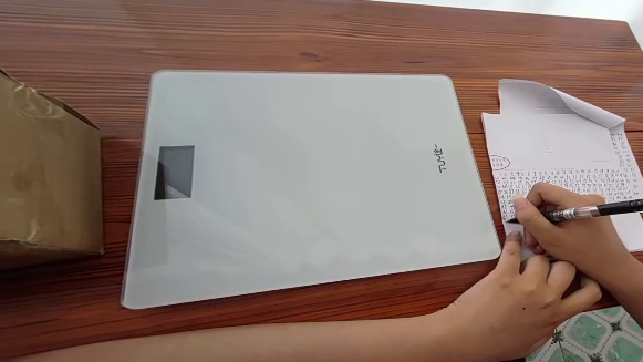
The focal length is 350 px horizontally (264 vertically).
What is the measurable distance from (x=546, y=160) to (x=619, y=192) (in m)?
0.092

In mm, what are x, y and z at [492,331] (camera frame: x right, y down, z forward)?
(109, 139, 212)

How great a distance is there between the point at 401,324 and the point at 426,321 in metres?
0.017

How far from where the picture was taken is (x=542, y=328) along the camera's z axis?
8.44 inches

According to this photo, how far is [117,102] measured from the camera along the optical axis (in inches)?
16.64

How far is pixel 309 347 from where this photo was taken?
0.746 ft

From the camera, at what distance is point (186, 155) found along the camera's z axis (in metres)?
0.356

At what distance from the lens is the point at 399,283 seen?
11.01 inches

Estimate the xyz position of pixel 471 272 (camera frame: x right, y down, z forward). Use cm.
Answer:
(12.0, 10.3, 27.6)

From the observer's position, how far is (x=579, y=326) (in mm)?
613

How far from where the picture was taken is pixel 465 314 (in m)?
0.224

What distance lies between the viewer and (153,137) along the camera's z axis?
1.206ft

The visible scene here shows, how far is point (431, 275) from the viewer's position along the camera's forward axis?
0.911ft

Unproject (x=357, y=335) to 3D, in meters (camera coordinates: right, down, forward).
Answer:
(0.021, 0.130, 0.230)
